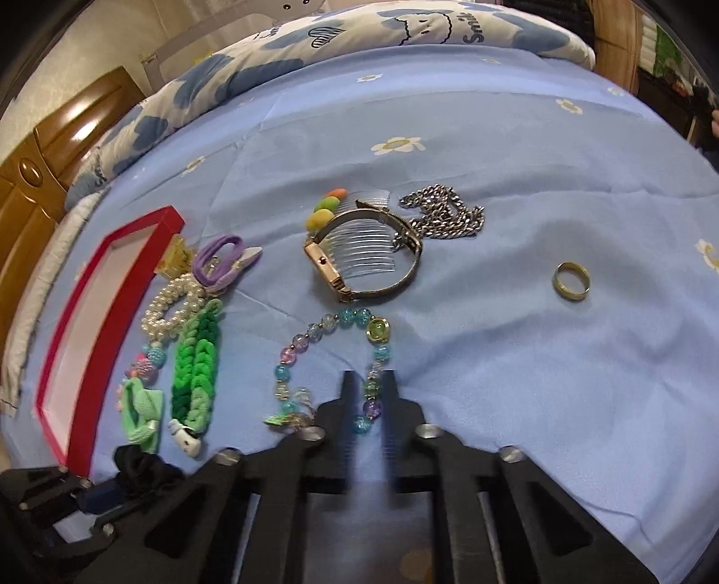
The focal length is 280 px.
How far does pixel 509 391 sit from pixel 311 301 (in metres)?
0.116

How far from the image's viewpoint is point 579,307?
0.116 metres

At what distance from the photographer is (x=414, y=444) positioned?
77 millimetres

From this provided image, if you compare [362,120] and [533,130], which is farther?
[362,120]

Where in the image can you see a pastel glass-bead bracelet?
[315, 335]

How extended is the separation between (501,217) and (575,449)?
14.4 centimetres

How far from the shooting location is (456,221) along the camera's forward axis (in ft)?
0.543

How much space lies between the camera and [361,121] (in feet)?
0.884

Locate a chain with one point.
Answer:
(450, 216)

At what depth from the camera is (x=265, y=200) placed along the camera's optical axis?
22.2 centimetres

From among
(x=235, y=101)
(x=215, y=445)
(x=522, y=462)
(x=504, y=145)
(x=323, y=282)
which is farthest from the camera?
(x=235, y=101)

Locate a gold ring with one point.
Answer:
(571, 280)

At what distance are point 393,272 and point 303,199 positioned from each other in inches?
4.30

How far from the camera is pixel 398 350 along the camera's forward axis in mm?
131

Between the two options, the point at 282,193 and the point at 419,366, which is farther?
the point at 282,193

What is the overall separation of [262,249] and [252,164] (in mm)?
156

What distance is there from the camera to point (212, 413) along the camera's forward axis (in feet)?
0.435

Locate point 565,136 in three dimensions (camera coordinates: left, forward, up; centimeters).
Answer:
(-21.9, 19.9, 18.9)

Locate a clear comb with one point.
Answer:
[369,252]

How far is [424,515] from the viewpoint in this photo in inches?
3.39

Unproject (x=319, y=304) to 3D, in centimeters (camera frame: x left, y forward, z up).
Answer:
(2.6, 15.7, 0.2)
